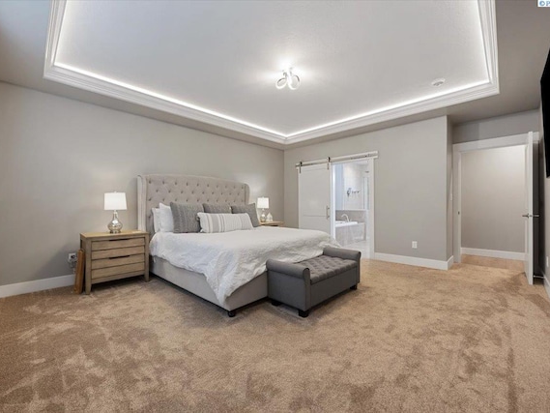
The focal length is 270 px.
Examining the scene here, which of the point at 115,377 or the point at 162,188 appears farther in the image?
the point at 162,188

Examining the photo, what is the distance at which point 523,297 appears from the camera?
3.05 metres

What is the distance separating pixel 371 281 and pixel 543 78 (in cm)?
259

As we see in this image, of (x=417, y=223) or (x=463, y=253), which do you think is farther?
(x=463, y=253)

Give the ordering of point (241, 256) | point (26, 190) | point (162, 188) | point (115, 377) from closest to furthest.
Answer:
point (115, 377), point (241, 256), point (26, 190), point (162, 188)

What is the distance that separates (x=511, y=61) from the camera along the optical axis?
2646mm

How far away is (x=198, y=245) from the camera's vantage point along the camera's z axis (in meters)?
2.83

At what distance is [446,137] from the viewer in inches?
167

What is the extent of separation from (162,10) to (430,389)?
3.15 metres

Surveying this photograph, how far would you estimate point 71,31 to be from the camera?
2307 millimetres

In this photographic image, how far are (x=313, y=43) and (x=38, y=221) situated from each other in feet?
12.0

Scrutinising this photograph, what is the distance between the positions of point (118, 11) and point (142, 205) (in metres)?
2.40

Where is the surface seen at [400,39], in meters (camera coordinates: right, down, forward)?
(1.15, -1.54, 2.52)

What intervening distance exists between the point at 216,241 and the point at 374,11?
8.09 feet

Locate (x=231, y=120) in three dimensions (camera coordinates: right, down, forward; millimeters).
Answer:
(-780, -1517, 4719)

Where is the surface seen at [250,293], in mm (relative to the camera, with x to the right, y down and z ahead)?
(-241, 845, 2599)

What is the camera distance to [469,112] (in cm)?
408

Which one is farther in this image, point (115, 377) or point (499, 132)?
point (499, 132)

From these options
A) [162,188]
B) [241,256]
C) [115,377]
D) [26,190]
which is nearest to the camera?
[115,377]

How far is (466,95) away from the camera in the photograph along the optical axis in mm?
3598

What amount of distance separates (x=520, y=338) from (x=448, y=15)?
2586mm

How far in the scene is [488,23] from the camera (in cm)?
223

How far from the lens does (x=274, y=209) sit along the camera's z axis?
631 centimetres
